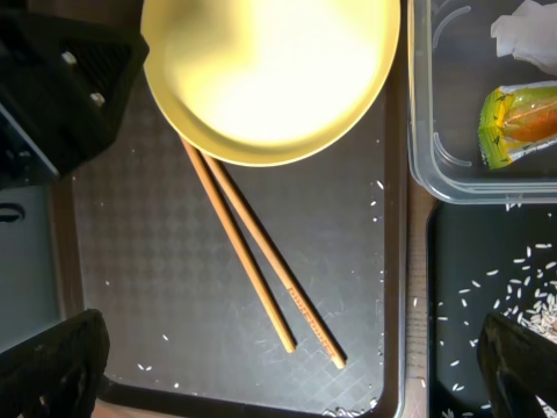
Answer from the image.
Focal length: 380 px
1. How far must the end effector travel sideways and vertically to aim directly at the snack wrapper @ column 537, row 114 in inches?
right 5.7 inches, up 1.2 inches
2. How far the fingers are from the black tray @ column 480, row 236 in inches?
8.1 inches
3. How far ahead along the tool axis is the snack wrapper @ column 537, row 114 from the TCP in inches?
5.9 inches
